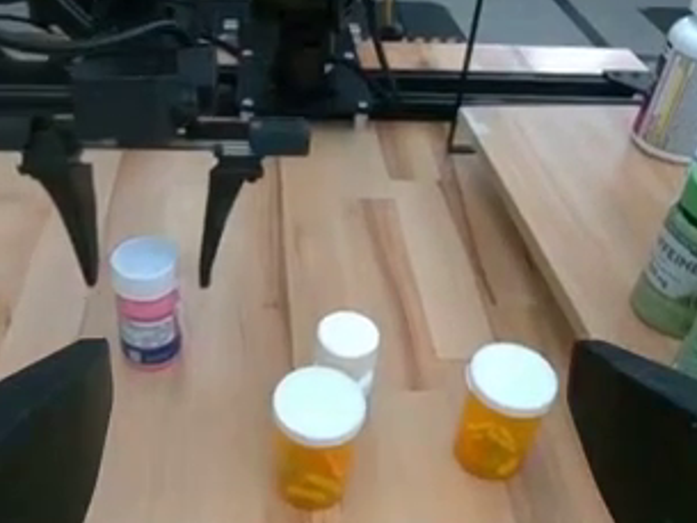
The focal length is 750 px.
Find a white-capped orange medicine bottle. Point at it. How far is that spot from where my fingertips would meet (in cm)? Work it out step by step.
Where the fingertips would meet: pixel (352, 367), depth ≈ 10.9 cm
White-capped orange medicine bottle: pixel (510, 380), depth ≈ 38.2 cm
Ahead = object depth - fingertip depth = 38.2 - 10.9 = 27.3 cm
Right of the fingertips ≈ 10.8 cm
Down from the fingertips ≈ 5.3 cm
Distance = sqrt(ahead^2 + right^2 + down^2) = sqrt(27.3^2 + 10.8^2 + 5.3^2) = 29.8 cm
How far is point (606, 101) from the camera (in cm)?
75.5
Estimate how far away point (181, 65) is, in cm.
34.9
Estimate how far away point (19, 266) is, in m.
0.532
